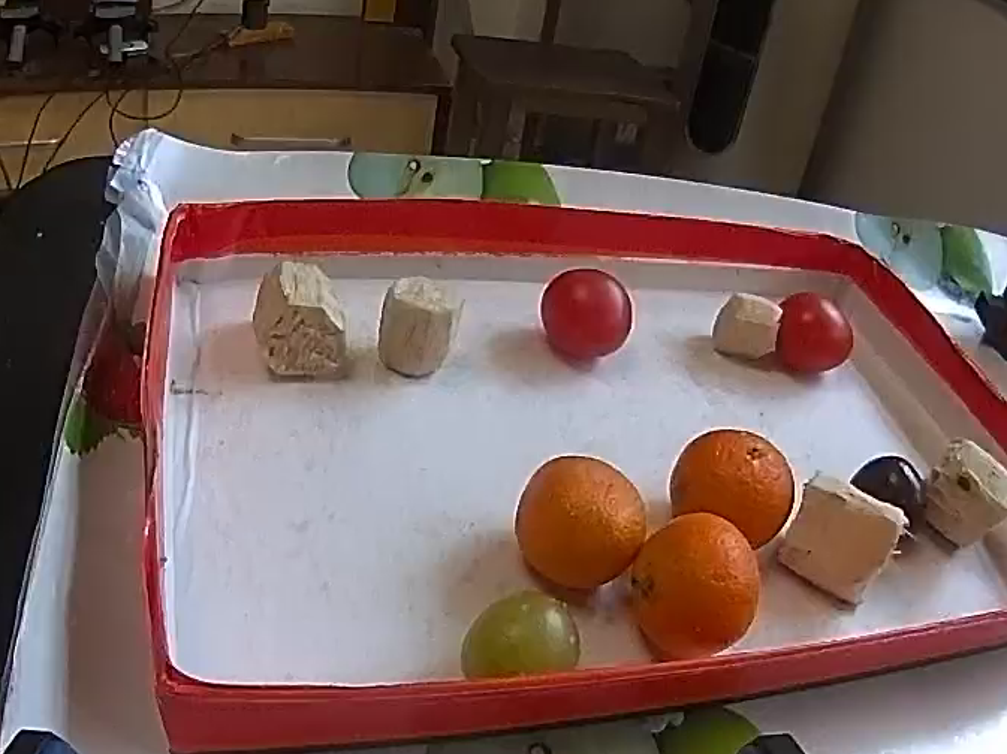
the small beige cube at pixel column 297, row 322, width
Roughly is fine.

Around 28 mm

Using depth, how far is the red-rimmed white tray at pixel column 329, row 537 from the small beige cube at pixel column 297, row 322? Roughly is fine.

Around 74 mm

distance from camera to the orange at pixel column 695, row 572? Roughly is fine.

Around 213 mm

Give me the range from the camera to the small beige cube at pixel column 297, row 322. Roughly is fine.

Around 280 mm

